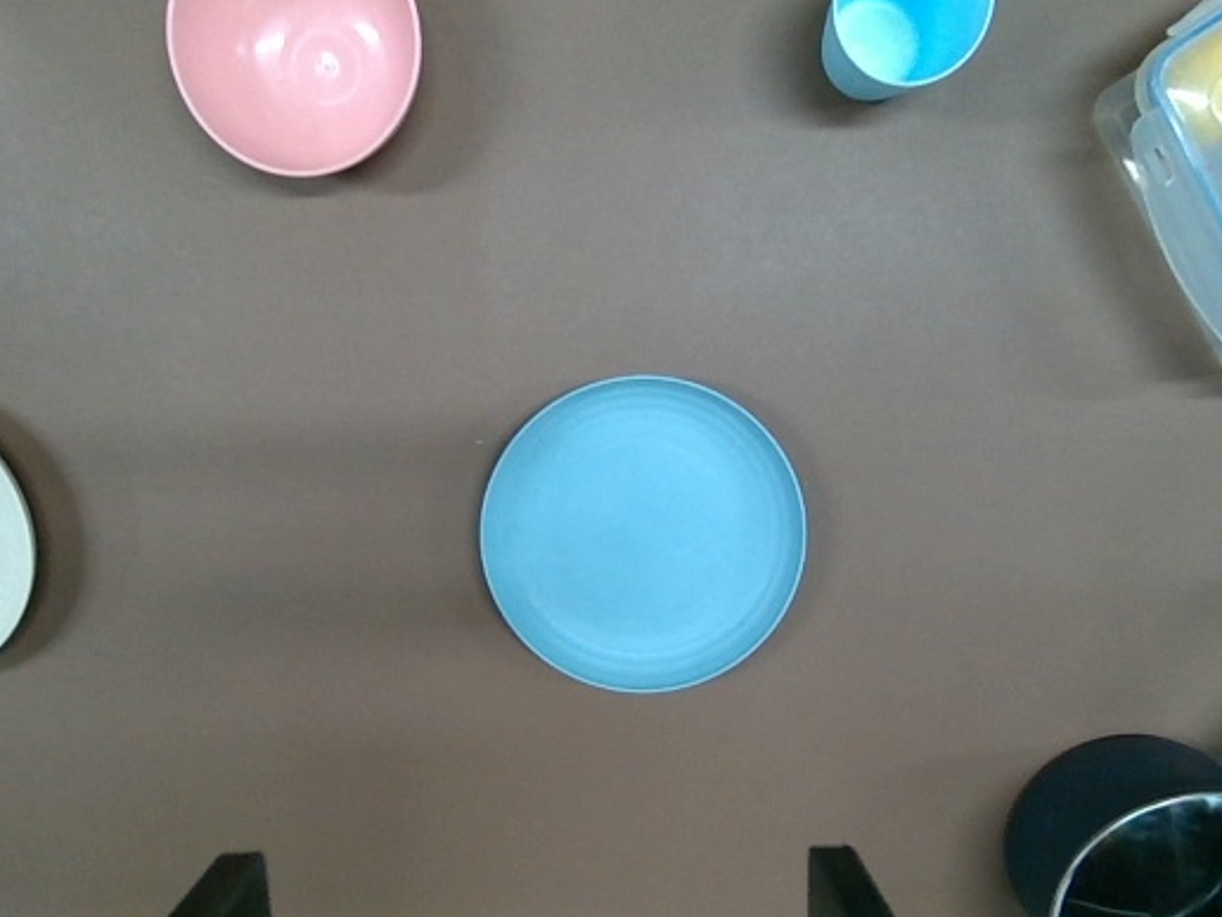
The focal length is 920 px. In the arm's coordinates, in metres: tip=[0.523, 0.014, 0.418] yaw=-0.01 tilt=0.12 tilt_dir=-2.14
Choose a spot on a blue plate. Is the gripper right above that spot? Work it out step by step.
Blue plate: at (640, 512)
Spot straight below the gripper: (620, 478)
Error right in the image ≈ 0.012 m
Error up in the image ≈ -0.022 m
Image right, in the arm's axes = (cos(yaw), sin(yaw)) = (cos(-0.01), sin(-0.01)) = (1.000, -0.010)
Image up, in the arm's axes = (-sin(yaw), cos(yaw)) = (0.010, 1.000)
Move = error right × image right + error up × image up = 0.012 × (1.000, -0.010) + (-0.022) × (0.010, 1.000) = (0.012, -0.022) m
New position = tip + move = (0.523, 0.014) + (0.012, -0.022) = (0.535, -0.008) m
Distance to move = √(0.012² + (-0.022)²) = 0.025 m
Lined up (within 0.02 m)? 0.025 ≥ 0.02, so no
